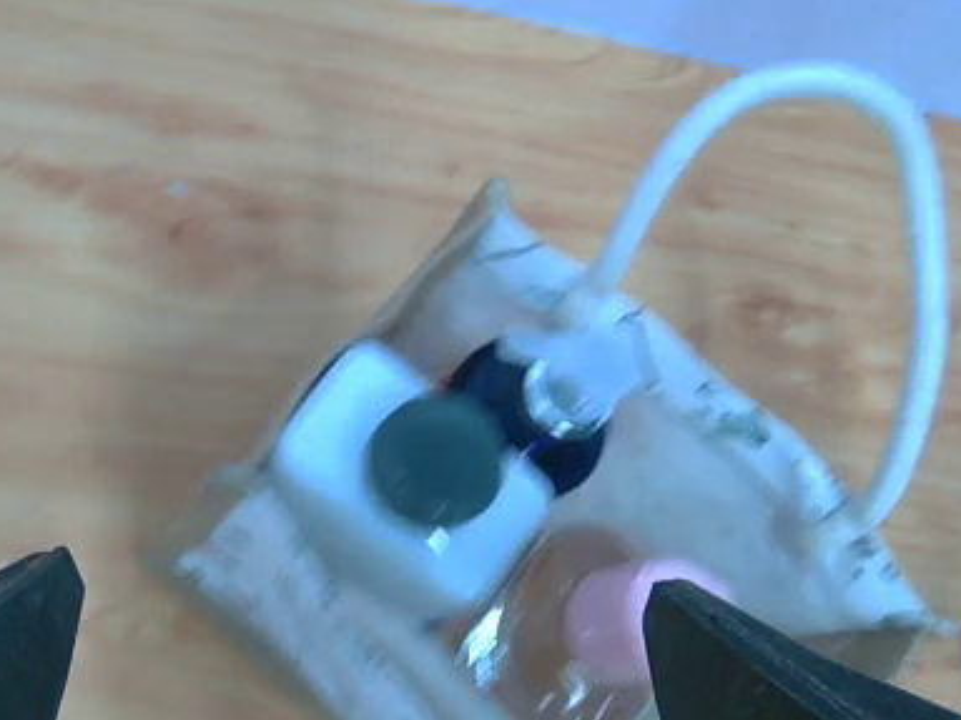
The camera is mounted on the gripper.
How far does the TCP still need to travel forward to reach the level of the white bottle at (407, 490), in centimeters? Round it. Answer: Approx. 7 centimeters.
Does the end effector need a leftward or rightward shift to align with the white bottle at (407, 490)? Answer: The white bottle at (407, 490)? right.
